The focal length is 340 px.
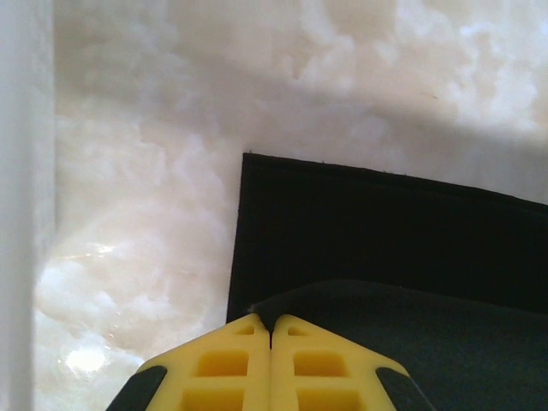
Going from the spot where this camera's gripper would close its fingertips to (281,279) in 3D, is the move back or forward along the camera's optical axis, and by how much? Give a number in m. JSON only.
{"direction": "forward", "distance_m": 0.085}

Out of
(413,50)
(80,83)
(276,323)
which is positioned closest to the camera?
(276,323)

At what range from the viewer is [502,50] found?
0.599 feet

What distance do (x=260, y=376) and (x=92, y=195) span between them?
131mm

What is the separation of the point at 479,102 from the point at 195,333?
7.83 inches

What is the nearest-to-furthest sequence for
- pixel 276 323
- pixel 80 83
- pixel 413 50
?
1. pixel 276 323
2. pixel 80 83
3. pixel 413 50

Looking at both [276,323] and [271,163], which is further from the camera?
[271,163]

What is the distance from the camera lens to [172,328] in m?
0.17

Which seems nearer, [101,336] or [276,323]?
[276,323]

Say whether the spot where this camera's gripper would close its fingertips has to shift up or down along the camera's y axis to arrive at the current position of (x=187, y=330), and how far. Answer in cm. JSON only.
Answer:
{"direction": "down", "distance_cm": 3.0}

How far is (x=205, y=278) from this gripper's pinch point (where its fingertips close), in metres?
0.09

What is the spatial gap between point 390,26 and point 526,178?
0.391 ft

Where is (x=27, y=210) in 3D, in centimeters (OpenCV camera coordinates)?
(-11.2, 0.1, 15.5)

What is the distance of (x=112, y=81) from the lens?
0.15 m

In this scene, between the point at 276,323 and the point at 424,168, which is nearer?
the point at 276,323

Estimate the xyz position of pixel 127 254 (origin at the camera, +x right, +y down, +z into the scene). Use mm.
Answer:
(-69, 23, 165)

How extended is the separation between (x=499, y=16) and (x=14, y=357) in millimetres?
305

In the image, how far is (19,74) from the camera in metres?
0.15

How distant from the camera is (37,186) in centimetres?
15.4

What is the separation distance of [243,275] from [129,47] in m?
0.12

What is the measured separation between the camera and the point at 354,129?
0.17 metres

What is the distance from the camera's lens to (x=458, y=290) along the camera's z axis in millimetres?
191

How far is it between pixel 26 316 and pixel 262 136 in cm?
14.4

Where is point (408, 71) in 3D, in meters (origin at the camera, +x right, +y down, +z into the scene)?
(0.073, -0.072, 0.176)

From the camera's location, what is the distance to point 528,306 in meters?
0.19

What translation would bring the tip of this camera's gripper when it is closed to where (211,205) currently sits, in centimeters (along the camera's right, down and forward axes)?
(-2.9, -3.6, 7.5)

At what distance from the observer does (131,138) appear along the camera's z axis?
0.16m
